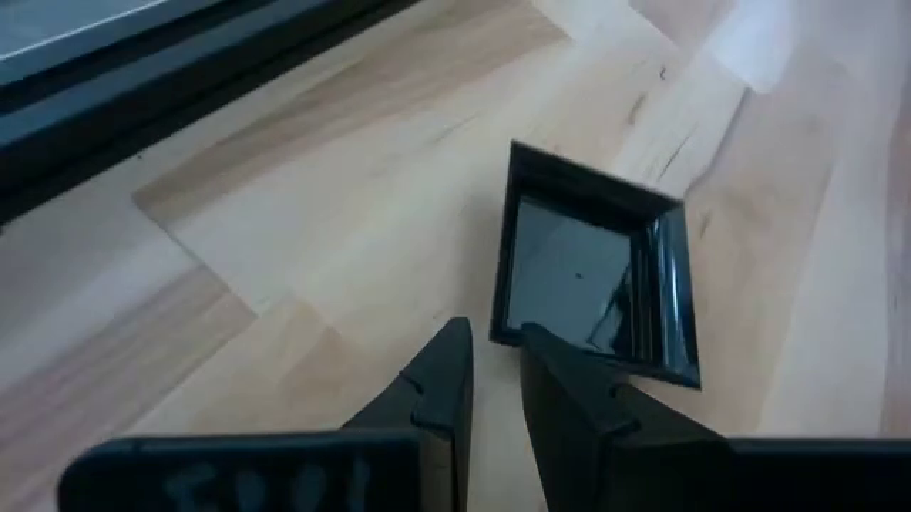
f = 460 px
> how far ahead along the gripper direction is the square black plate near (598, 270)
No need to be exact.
36 millimetres.
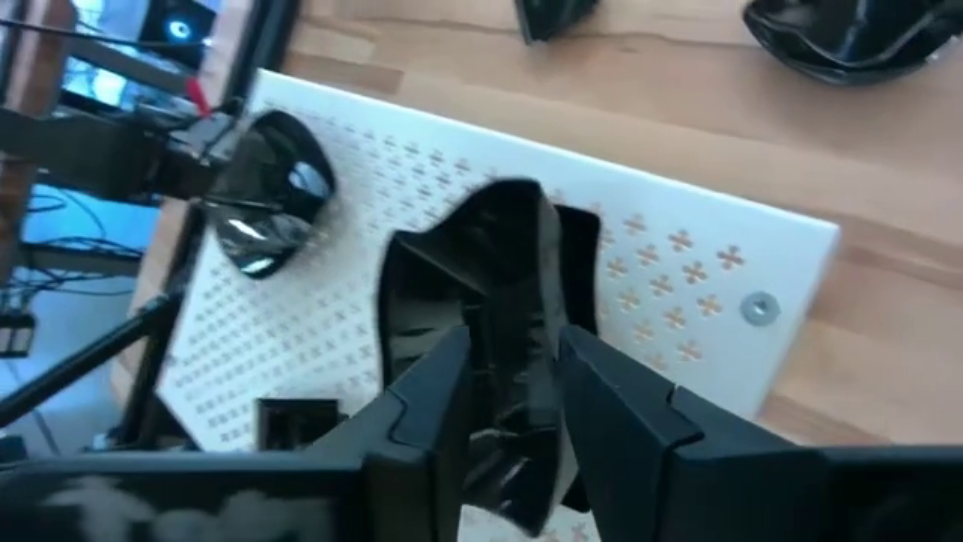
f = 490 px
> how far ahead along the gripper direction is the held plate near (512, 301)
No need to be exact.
42 millimetres.
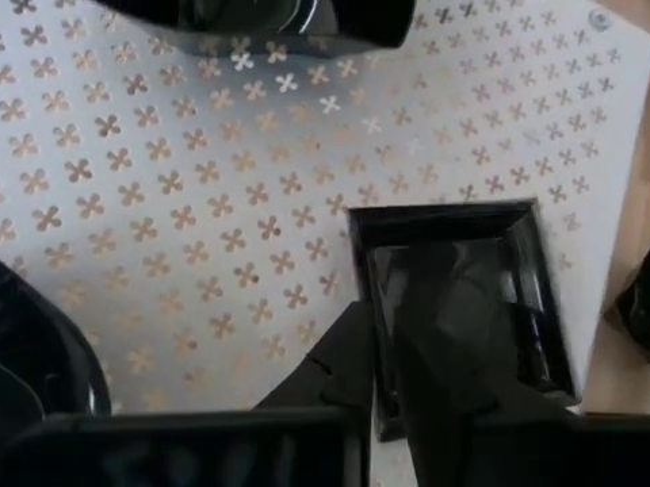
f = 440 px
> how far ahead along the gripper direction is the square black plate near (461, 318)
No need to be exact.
21 millimetres.
